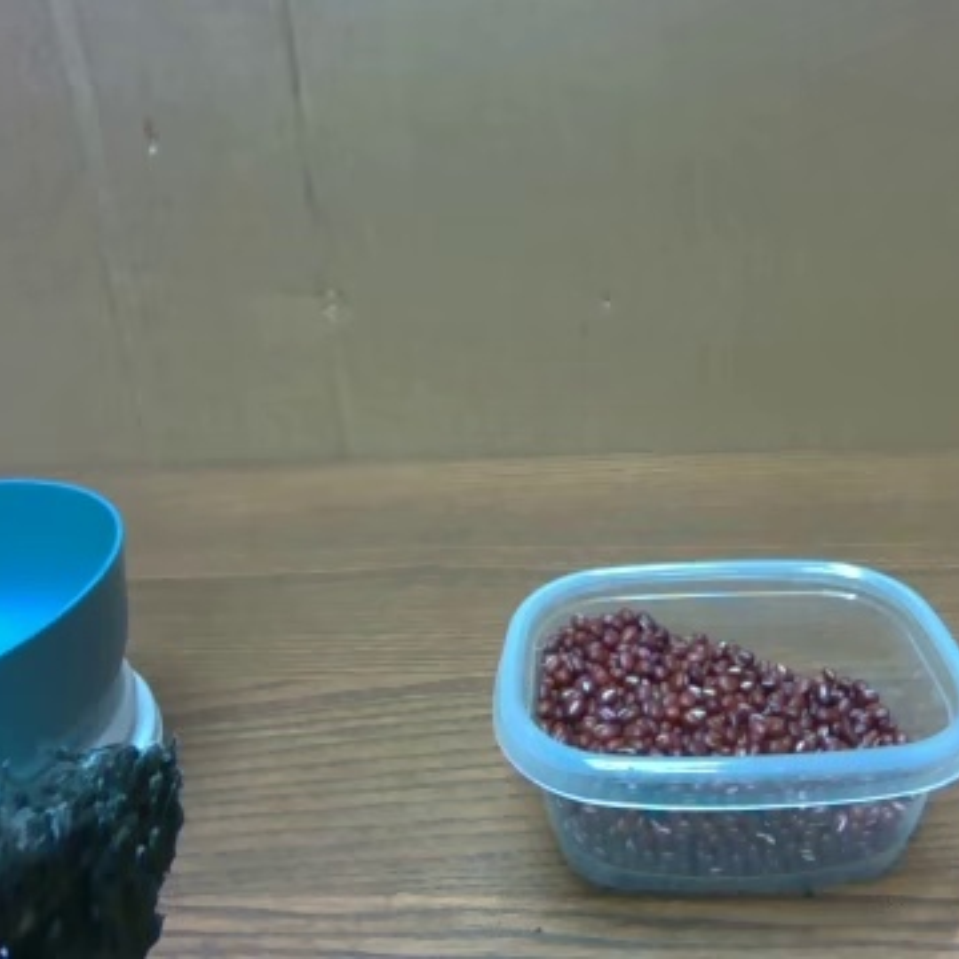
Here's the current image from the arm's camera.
Measure the sideways offset of the bowl at (672, 824) from the jaws. Round it.
Answer:
right by 2 centimetres
Determine the axial distance between the fingertips and the bowl at (672, 824). Round it.
Answer:
13 centimetres
Determine the vertical component, in the gripper camera image, of the bowl at (672, 824)'s offset from the gripper's pointing line. Round it.
Answer:
down by 14 centimetres
